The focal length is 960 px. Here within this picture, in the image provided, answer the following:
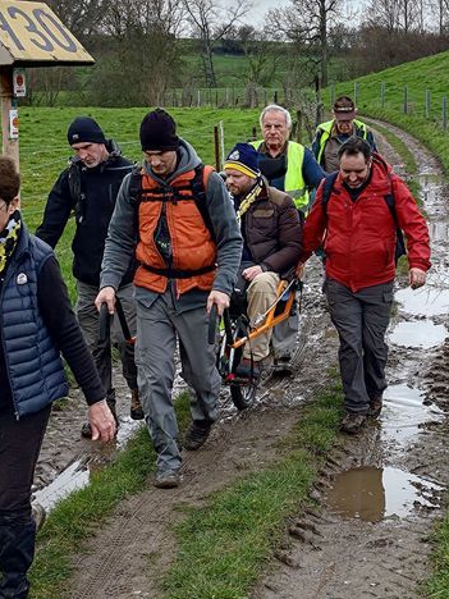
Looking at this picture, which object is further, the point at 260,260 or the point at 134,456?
the point at 260,260

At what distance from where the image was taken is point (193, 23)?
65.1 meters

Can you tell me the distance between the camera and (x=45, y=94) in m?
43.5

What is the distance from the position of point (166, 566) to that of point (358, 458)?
201 centimetres

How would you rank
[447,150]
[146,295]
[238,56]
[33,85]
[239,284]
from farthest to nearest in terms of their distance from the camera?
[238,56] → [33,85] → [447,150] → [239,284] → [146,295]

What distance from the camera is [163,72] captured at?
4443cm

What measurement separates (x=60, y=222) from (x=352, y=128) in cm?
427

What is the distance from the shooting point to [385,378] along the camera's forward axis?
8.10 metres

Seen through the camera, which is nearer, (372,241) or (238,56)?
(372,241)

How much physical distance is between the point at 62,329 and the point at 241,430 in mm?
2930

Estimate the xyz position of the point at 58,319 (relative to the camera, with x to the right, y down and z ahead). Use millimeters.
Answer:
(-774, 92, 4499)

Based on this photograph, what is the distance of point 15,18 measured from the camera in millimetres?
7077

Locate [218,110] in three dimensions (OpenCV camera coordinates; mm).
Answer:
(-260, -7680, 39102)

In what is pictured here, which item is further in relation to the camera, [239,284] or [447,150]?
[447,150]

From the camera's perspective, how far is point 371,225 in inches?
278

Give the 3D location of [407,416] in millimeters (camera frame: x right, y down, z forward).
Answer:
(1407, 900, 7391)

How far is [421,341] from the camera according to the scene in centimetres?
928

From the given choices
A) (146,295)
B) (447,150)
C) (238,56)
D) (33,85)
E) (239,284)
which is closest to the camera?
(146,295)

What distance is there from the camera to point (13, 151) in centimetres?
753

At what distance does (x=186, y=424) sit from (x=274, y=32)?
190 feet

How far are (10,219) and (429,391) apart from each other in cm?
456

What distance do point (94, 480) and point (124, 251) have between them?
150 centimetres

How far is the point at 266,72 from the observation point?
5115cm
